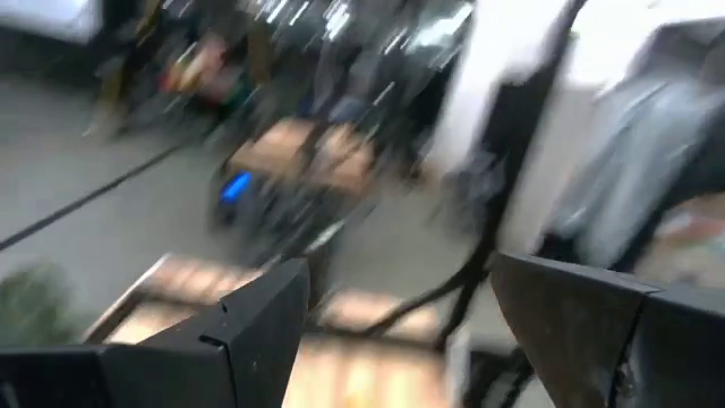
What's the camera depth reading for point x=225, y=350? Approximately 6.3 cm.
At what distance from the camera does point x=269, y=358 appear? Approximately 7.9 cm.
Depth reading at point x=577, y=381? Approximately 6.9 cm.
